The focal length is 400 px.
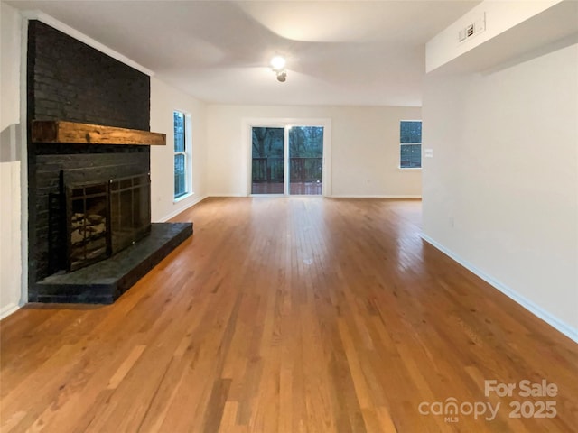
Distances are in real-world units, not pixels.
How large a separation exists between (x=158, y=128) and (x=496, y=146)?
4.66 m

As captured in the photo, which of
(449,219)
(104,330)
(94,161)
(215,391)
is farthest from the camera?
(449,219)

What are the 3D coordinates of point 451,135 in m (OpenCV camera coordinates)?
(1.80, -0.90, 4.47)

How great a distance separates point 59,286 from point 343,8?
302 centimetres

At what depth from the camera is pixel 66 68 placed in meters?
3.44

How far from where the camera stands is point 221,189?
32.9 ft

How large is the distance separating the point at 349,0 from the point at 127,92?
9.89 feet

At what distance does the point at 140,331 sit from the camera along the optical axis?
263cm

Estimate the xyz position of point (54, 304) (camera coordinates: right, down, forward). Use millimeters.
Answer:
(-1794, 674, 3084)

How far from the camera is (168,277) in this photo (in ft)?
12.4

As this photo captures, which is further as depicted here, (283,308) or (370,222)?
(370,222)

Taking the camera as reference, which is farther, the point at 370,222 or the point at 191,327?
the point at 370,222

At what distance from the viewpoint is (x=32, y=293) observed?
3.10 metres

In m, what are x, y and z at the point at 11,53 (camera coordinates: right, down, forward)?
(-1.99, -1.17, 2.88)

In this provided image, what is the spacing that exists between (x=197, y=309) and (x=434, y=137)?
3551 millimetres

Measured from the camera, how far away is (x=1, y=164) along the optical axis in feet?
9.23

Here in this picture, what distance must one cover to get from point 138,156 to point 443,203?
147 inches

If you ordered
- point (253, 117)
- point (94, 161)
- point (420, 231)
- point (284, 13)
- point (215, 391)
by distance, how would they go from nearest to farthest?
point (215, 391) < point (284, 13) < point (94, 161) < point (420, 231) < point (253, 117)

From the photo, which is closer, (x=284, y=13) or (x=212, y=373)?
(x=212, y=373)

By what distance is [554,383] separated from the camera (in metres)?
2.05

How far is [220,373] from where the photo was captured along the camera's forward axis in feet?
6.99

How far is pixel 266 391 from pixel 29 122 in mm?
2615

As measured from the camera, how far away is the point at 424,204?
542 centimetres
